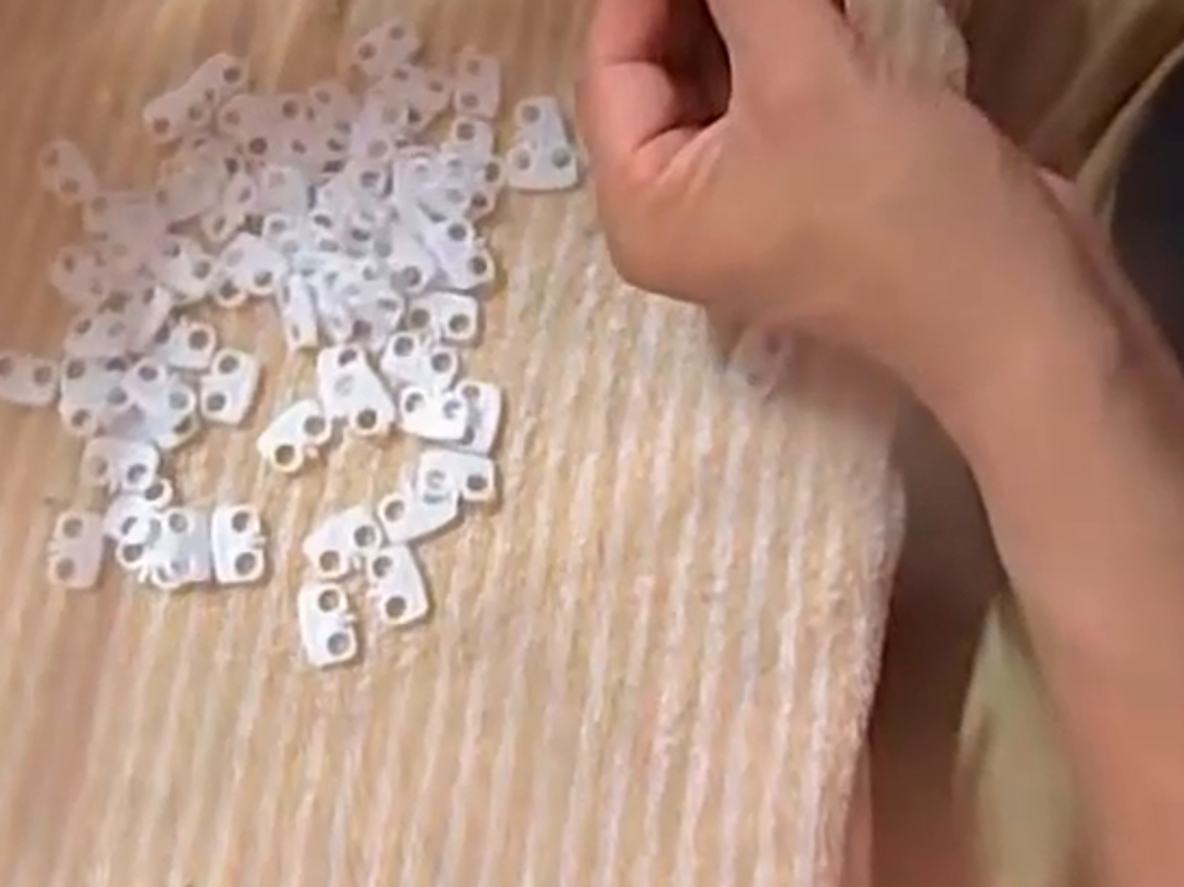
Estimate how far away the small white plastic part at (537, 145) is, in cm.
36.5
